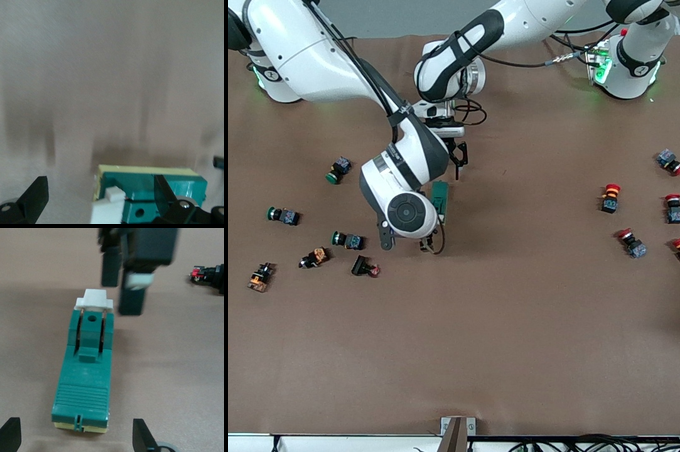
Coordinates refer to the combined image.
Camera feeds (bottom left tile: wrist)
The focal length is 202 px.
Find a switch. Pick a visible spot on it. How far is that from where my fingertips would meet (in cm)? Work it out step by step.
Where the fingertips would meet: at (76, 430), depth ~ 16.4 cm
Switch: at (83, 368), depth ~ 17.4 cm
Ahead = object depth - fingertip depth = 17.4 - 16.4 = 1.0 cm
Right of the fingertips ~ 0.6 cm
Down from the fingertips ~ -5.0 cm
Distance = sqrt(ahead**2 + right**2 + down**2) = sqrt(1.0**2 + 0.6**2 + (-5.0)**2) = 5.1 cm
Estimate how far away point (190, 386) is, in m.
0.201
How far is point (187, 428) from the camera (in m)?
0.174
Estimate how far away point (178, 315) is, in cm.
26.9
